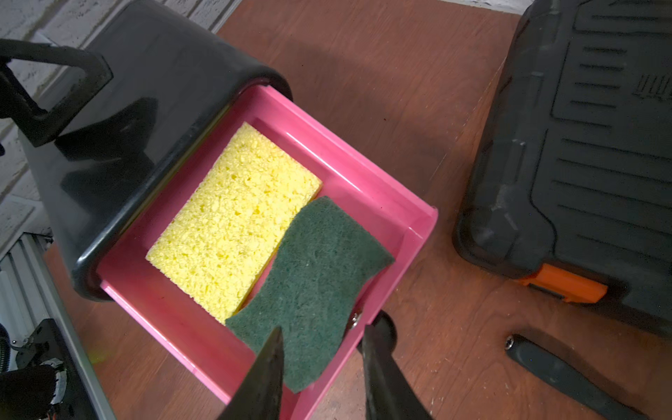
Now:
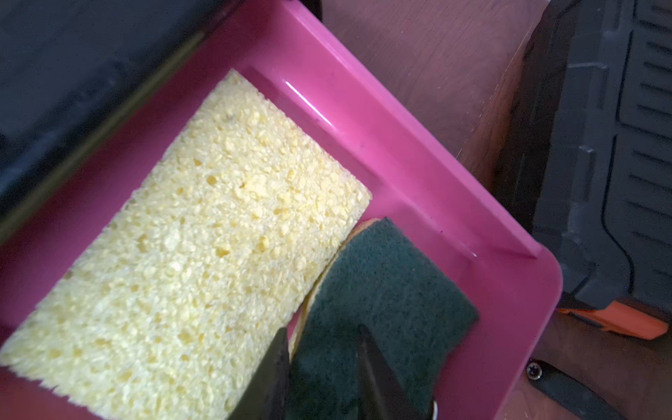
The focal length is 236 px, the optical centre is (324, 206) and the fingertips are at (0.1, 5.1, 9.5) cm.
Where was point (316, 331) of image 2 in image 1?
[280, 257]
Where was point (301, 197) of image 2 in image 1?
[278, 184]
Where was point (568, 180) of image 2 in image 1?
[501, 168]
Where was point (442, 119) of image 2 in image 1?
[429, 132]
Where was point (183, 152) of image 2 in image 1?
[221, 163]
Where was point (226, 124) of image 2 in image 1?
[241, 149]
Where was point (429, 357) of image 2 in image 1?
[352, 280]
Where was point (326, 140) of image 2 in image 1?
[297, 153]
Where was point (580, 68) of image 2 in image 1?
[521, 78]
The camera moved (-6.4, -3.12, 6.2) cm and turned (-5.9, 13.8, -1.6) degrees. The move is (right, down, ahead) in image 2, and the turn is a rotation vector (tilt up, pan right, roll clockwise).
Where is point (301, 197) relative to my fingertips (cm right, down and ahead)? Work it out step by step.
Same point in image 1: (278, 184)
Lens distortion: small
Corrected for the turn = (278, 184) rotated by (5.9, -13.8, 1.6) degrees = (215, 154)
Parallax in x = 215 - 301 = -86 px
Pixels from centre = 215 - 324 = -109 px
Depth = (focal length * move right - pixels from centre * move ahead) / parallax = (236 * (-6.4) - (-109) * 6.2) / (-86) = (-1510.4 - (-675.8)) / (-86) = -834.6 / (-86) = 9.7 cm
Right of the camera = (x - centre x) * depth / focal length = (301 - 324) * 9.7 / 236 = -0.9 cm
Down from the camera = (y - centre y) * depth / focal length = (197 - 206) * 9.7 / 236 = -0.4 cm
Offset = (right, down, depth) - fingertips = (-0.9, -0.4, 9.7) - (0.1, 5.1, 9.5) = (-1.0, -5.5, 0.2) cm
Between the fingers? no
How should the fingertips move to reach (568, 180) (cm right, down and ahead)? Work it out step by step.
Same point in image 1: (501, 168)
Lens distortion: small
Corrected for the turn = (501, 168) rotated by (5.9, -13.8, 1.6) degrees = (428, 153)
Parallax in x = 428 - 568 = -140 px
Pixels from centre = 428 - 324 = 104 px
Depth = (focal length * move right - pixels from centre * move ahead) / parallax = (236 * (-6.4) - 104 * 6.2) / (-140) = (-1510.4 - 644.8) / (-140) = -2155.2 / (-140) = 15.4 cm
Right of the camera ≈ 16.0 cm
Down from the camera ≈ -1.5 cm
Offset = (right, down, depth) - fingertips = (16.0, -1.5, 15.4) - (0.1, 5.1, 9.5) = (15.9, -6.6, 5.9) cm
Between the fingers? no
